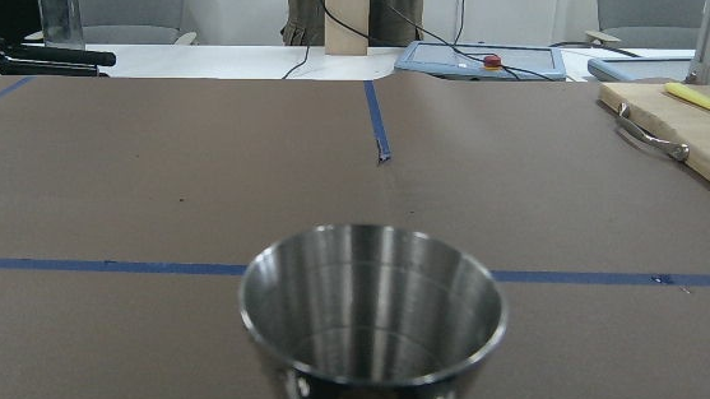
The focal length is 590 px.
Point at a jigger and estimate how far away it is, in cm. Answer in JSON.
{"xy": [374, 321], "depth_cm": 13.9}
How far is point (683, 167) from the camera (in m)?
0.454
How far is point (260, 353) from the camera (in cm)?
12.0
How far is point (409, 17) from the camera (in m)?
1.663
